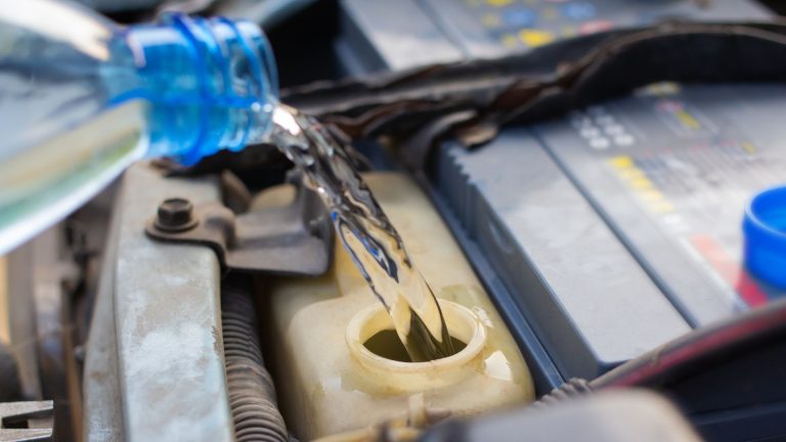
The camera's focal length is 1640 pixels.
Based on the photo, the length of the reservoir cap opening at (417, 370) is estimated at 0.036 metres.
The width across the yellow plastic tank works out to 0.068 metres.
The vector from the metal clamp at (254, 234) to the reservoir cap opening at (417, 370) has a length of 0.102 metres.
